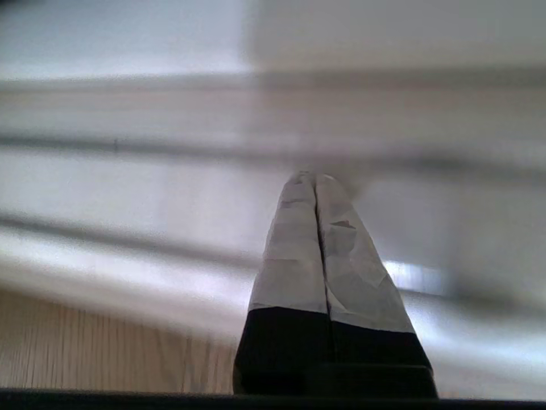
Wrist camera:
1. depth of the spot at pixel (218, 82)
20.2 centimetres
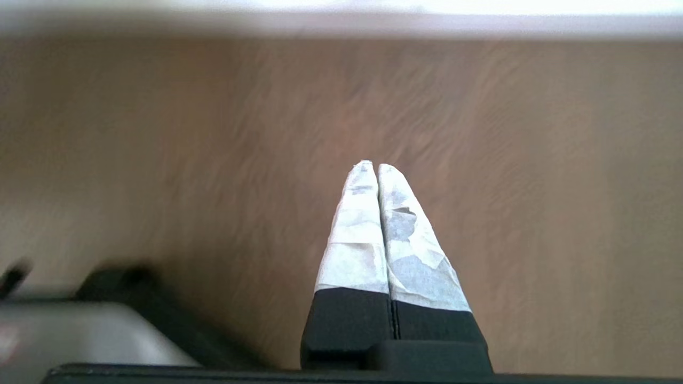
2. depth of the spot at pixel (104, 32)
59.6 centimetres
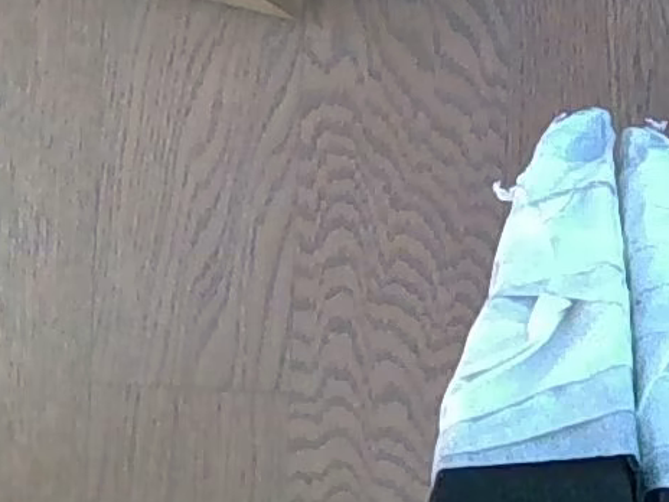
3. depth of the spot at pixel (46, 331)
65.0 centimetres
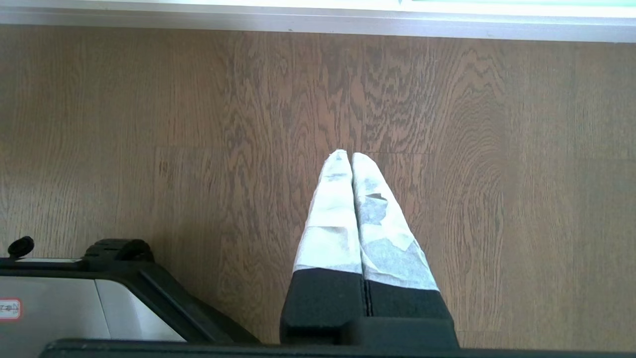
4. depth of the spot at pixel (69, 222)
59.9 centimetres
